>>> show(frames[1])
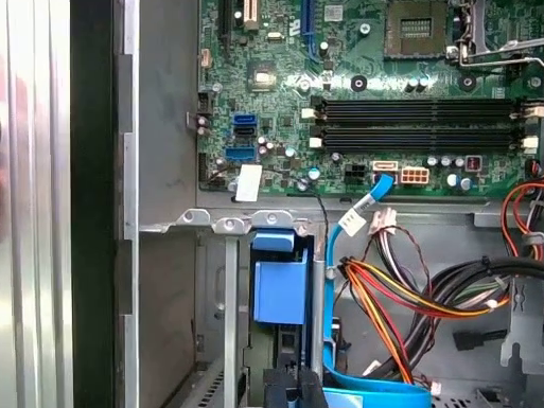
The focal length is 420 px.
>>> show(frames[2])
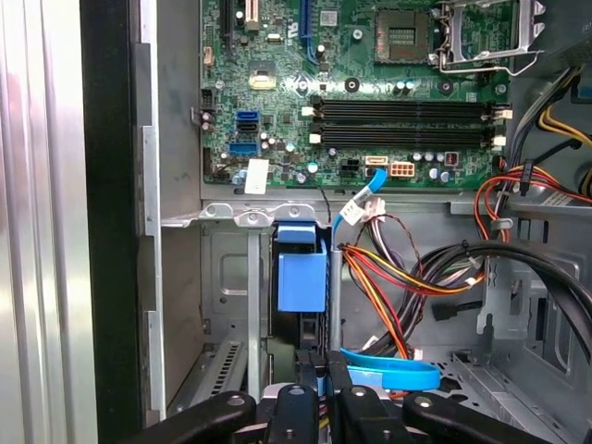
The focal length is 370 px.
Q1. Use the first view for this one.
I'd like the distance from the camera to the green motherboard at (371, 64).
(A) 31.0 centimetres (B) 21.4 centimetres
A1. A

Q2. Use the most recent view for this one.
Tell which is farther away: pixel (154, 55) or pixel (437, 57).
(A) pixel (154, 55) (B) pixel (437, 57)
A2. B

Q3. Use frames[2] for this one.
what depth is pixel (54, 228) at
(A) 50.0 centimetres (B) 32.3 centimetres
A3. B

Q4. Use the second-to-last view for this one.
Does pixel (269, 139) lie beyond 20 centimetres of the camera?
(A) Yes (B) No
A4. A

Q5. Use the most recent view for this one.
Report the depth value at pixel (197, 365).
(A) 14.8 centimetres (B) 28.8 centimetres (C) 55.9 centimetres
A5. B

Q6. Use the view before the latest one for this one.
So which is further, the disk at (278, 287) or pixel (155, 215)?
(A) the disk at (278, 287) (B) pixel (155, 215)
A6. B

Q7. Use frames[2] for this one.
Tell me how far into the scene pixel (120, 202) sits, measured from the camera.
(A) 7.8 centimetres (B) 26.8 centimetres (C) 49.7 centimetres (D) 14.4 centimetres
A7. D

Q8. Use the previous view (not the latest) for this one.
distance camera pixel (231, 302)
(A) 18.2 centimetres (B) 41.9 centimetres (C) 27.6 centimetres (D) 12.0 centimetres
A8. A

